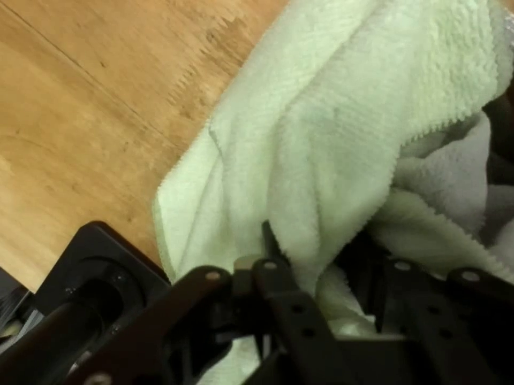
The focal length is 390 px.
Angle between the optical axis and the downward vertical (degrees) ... 17
